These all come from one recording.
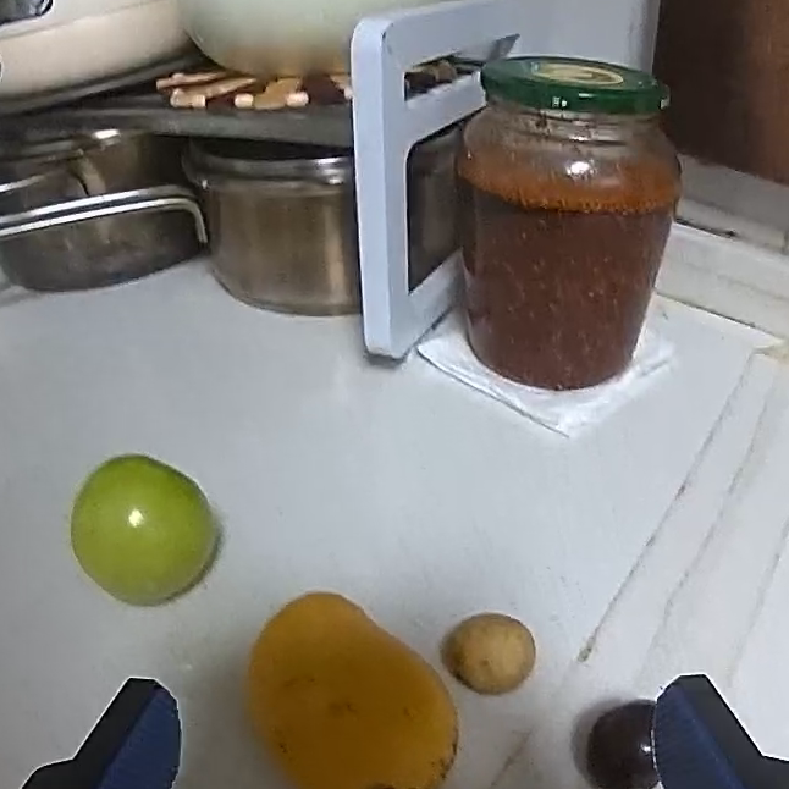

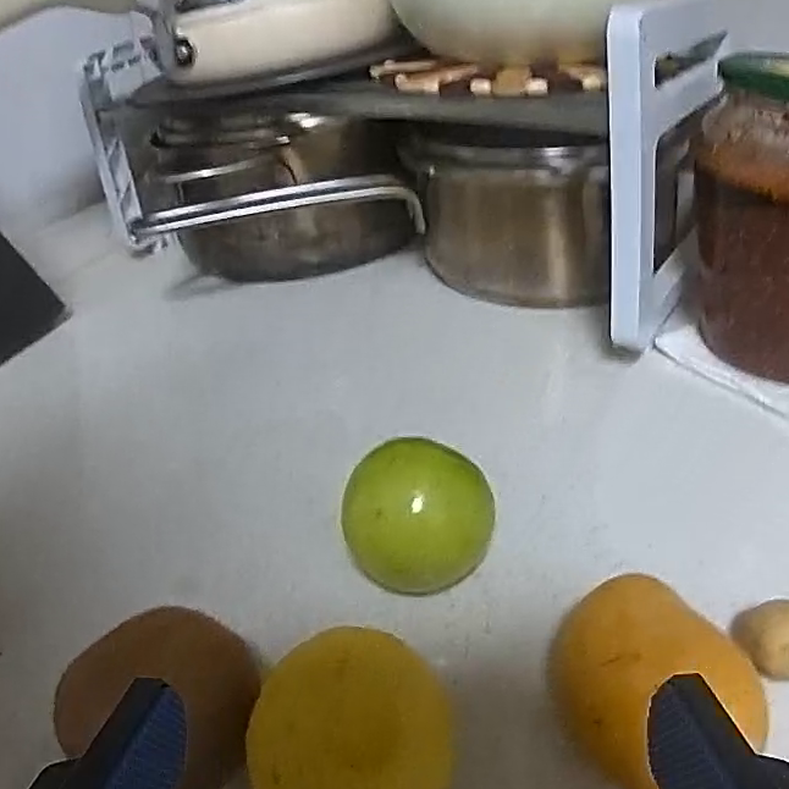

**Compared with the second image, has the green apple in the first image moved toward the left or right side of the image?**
left

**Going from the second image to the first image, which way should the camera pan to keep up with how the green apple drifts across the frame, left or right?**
left

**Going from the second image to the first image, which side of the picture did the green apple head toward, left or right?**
left

